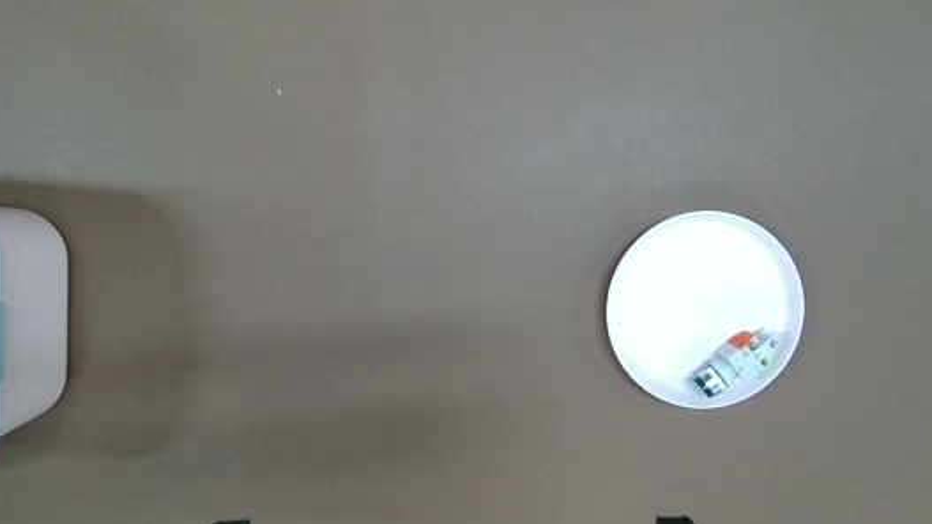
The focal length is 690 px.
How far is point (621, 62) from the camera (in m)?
0.633
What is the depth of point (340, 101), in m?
0.636
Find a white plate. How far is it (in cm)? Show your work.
Pixel: (708, 307)
Edge pixels: (605, 309), (803, 309)
Apparent span = 803 - 605 = 198 px
True span ≈ 18.6 cm
Distance = focal length × true span / apparent span = 690 × 18.6 / 198 = 64.8 cm
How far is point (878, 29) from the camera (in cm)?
63.1
